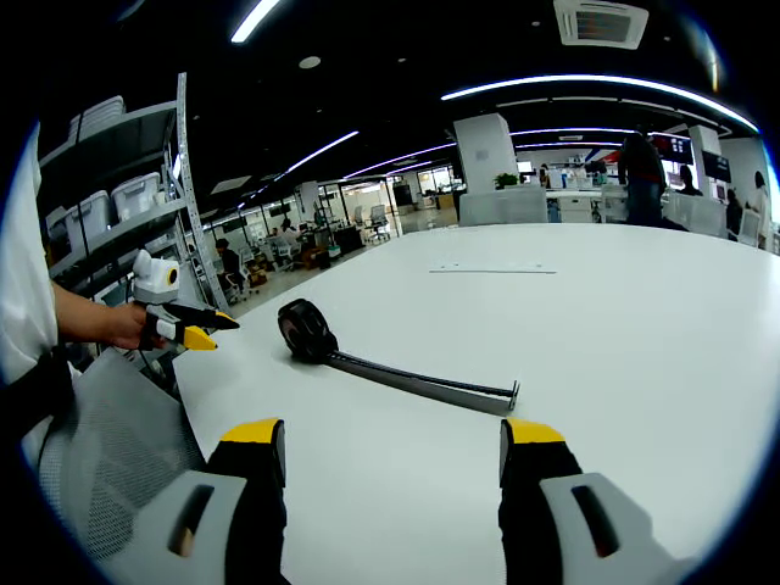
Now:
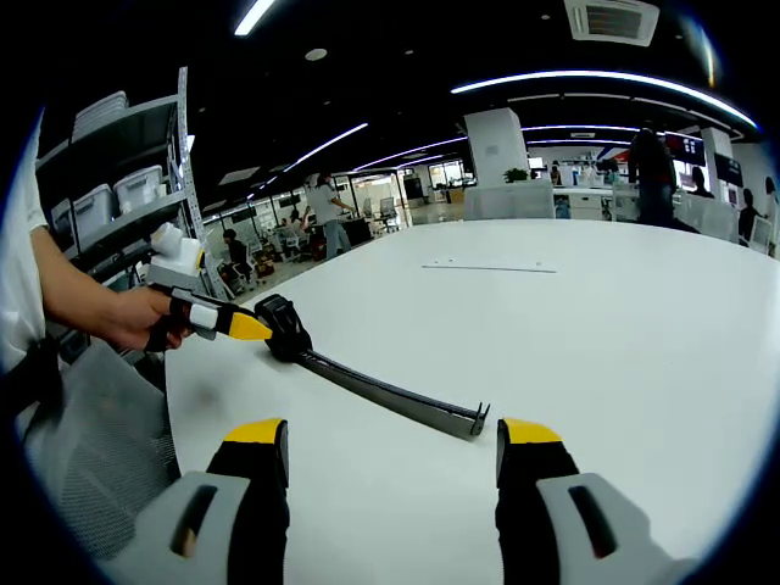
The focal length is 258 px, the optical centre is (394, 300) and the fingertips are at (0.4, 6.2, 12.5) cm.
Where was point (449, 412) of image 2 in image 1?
[485, 394]
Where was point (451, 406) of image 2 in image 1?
[487, 388]
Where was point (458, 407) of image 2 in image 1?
[494, 388]
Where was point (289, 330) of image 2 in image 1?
[317, 333]
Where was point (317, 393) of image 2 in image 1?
[351, 389]
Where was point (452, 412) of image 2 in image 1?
[489, 393]
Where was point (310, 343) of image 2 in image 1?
[336, 344]
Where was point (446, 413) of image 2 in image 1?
[482, 395]
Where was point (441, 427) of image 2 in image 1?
[479, 407]
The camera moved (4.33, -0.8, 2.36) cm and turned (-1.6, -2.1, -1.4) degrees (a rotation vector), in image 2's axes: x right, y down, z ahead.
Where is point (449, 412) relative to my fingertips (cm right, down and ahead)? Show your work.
In image 1: (485, 394)
Lens distortion: too large to triangulate
Depth ≈ 18.1 cm
Right of the camera ≈ 4.2 cm
Down from the camera ≈ 8.5 cm
Offset = (right, down, depth) − fingertips = (4.2, 8.5, 18.1) − (0.4, 6.2, 12.5) = (3.8, 2.3, 5.6) cm
Is that point where the fingertips would close? no
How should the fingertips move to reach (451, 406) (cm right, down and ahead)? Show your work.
In image 1: (487, 388)
Lens distortion: too large to triangulate
Depth ≈ 18.7 cm
Right of the camera ≈ 4.5 cm
Down from the camera ≈ 8.3 cm
Offset = (right, down, depth) − fingertips = (4.5, 8.3, 18.7) − (0.4, 6.2, 12.5) = (4.1, 2.1, 6.2) cm
Is that point where the fingertips would close? no
